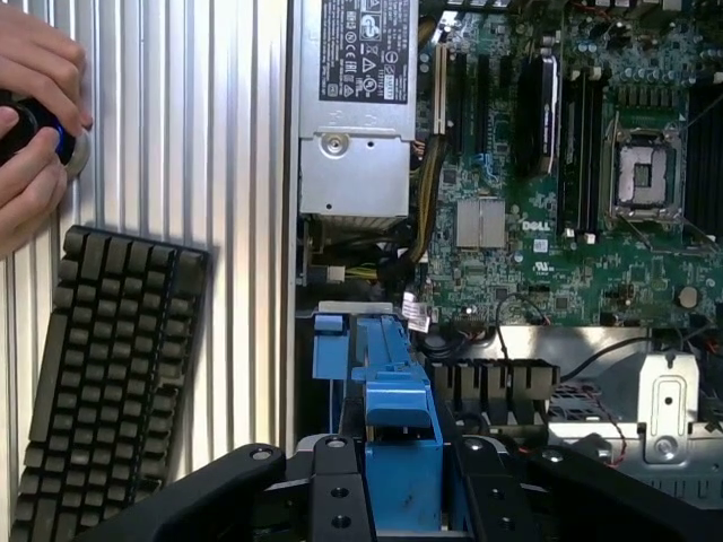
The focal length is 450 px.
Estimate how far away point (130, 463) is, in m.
0.39
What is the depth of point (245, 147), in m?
0.42
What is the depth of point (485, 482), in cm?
8.9
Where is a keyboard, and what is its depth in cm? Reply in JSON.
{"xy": [109, 385], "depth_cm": 38.9}
